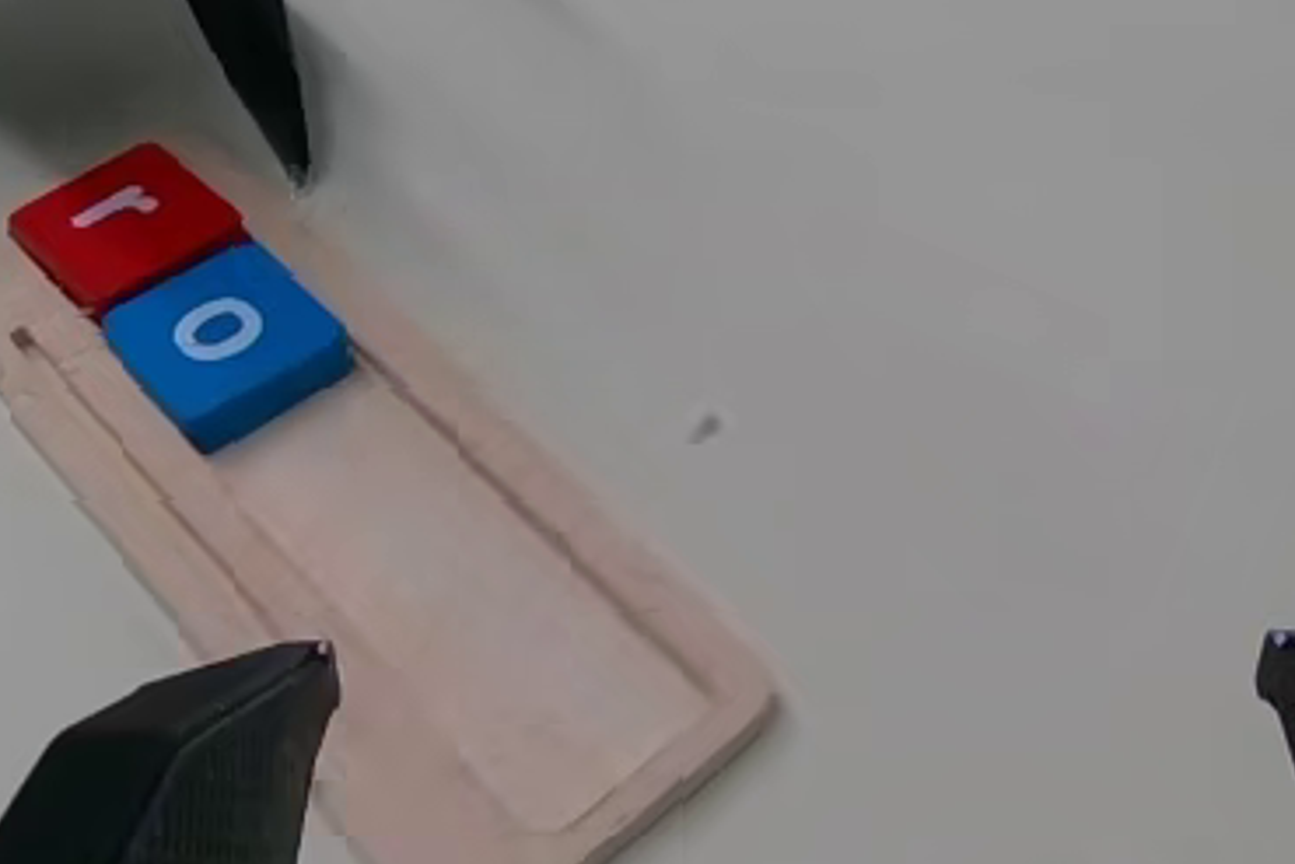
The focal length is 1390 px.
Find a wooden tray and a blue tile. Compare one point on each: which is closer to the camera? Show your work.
Wooden tray: pixel (547, 687), depth: about 19.9 cm
Blue tile: pixel (229, 344), depth: about 22.6 cm
Depths: 19.9 < 22.6
Closer to the camera: wooden tray
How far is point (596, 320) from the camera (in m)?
0.235
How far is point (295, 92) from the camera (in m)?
0.256
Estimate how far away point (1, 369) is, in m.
0.231
